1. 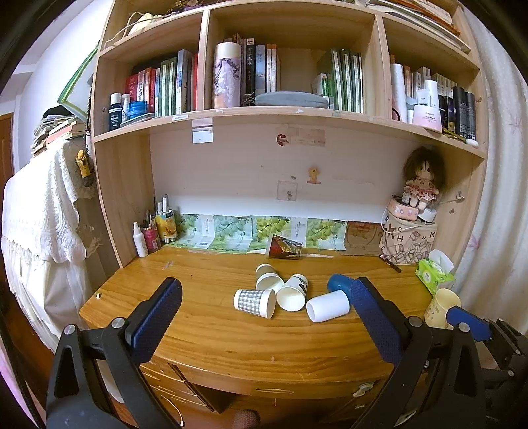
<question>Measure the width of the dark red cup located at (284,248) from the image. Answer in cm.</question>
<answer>approx. 6.8 cm</answer>
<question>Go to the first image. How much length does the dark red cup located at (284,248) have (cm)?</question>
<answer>approx. 10.8 cm</answer>
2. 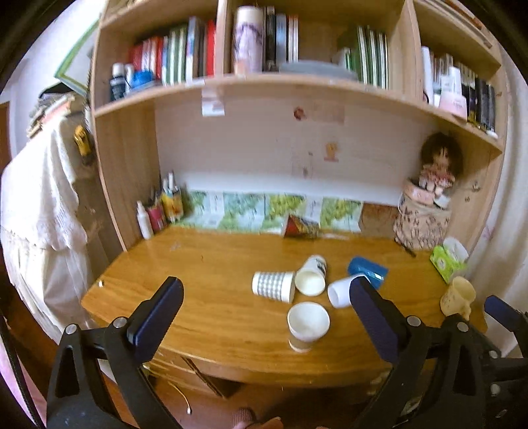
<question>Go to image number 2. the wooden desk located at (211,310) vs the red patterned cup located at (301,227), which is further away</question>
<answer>the red patterned cup</answer>
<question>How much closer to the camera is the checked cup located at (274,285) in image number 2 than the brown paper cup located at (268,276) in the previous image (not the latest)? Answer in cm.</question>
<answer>8.6 cm</answer>
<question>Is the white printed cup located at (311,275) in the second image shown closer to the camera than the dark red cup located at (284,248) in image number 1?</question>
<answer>yes</answer>
